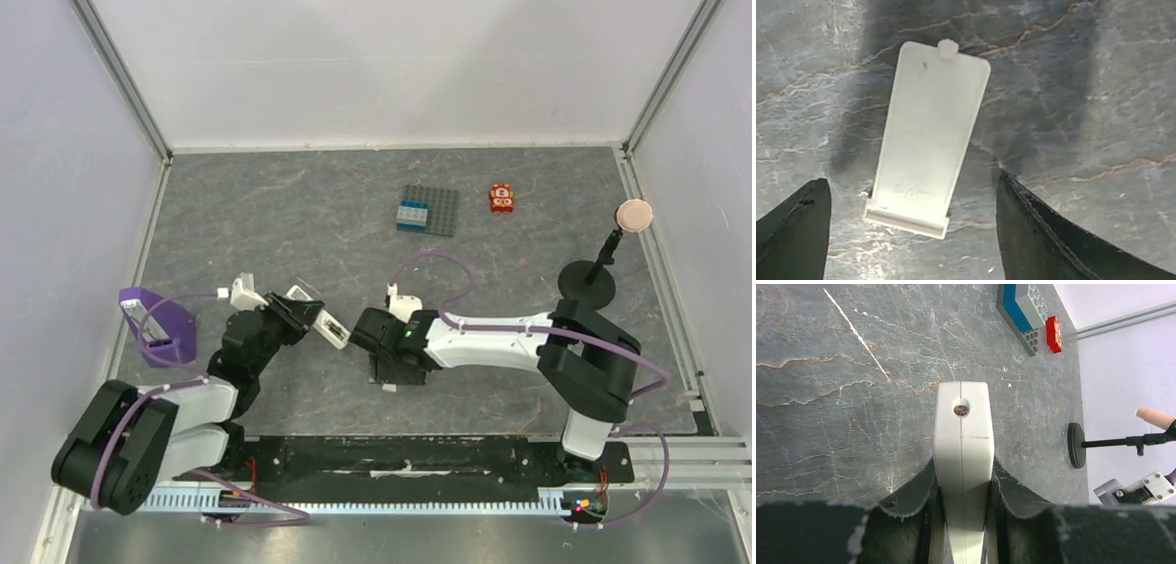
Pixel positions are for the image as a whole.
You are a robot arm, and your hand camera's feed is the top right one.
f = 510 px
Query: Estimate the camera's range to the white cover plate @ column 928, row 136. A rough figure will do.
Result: It's about 15 cm away.
